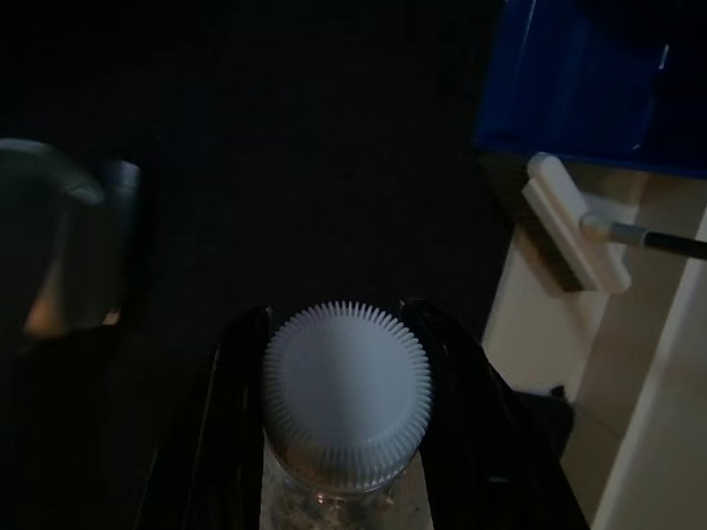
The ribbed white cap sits 0.08 m from the camera.
